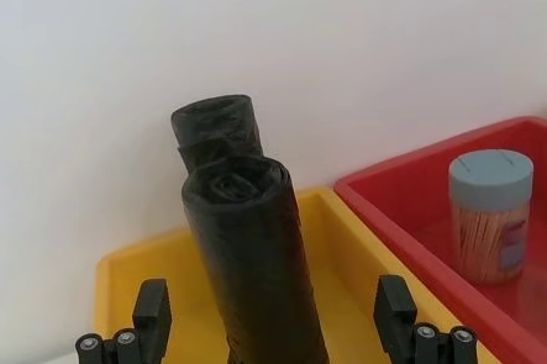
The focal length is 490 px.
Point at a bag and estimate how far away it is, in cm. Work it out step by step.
Location: (262, 270)
Opposite edges: (214, 289), (308, 269)
Apparent size = √((308 − 214)² + (289 − 269)²) = 96 px
True size ≈ 3.9 cm
Depth = focal length × true size / apparent size = 490 × 3.9 / 96 = 19.9 cm
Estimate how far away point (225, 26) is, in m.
0.308
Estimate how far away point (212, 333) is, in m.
0.365
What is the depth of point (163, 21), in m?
0.295
